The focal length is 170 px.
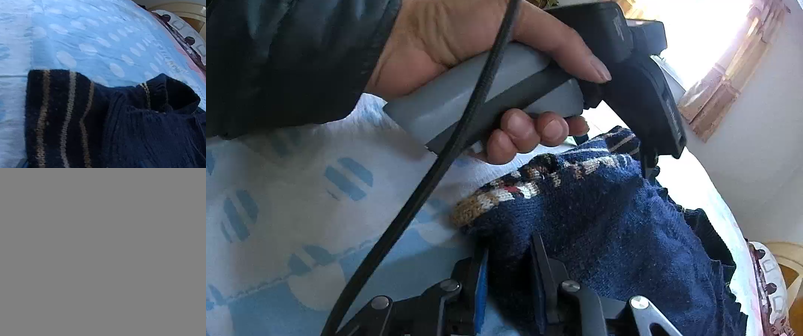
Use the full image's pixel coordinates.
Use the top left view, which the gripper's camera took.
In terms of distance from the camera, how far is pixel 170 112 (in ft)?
0.726

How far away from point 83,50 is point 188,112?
0.647ft

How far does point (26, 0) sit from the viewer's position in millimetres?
249

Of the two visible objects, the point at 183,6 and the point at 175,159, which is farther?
the point at 183,6

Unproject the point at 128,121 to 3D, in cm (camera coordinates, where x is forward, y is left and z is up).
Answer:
(14.9, -2.3, -3.3)

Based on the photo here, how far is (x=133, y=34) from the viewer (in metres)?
0.449

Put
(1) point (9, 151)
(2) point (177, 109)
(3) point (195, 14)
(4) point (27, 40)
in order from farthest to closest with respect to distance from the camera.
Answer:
(3) point (195, 14) > (2) point (177, 109) > (4) point (27, 40) > (1) point (9, 151)

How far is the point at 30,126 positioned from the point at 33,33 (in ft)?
0.456

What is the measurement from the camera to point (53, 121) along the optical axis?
0.109m

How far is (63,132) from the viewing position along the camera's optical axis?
10.9 centimetres

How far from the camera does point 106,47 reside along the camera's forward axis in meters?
0.285

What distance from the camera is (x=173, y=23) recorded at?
1.114m

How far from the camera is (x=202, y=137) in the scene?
0.725ft

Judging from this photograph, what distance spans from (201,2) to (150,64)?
56.86 inches

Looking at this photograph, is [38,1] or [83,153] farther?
[38,1]

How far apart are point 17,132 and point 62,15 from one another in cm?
23.3

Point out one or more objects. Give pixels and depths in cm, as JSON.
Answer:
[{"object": "navy knit sweater", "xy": [159, 144], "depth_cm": 15.7}, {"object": "patterned pillow", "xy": [189, 38], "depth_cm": 101.4}]

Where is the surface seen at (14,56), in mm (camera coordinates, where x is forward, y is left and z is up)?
(155, 88, 31)
